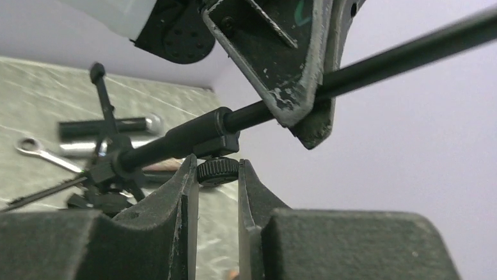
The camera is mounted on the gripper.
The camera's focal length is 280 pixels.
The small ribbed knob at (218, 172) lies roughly 2.8 centimetres from the fingertips.
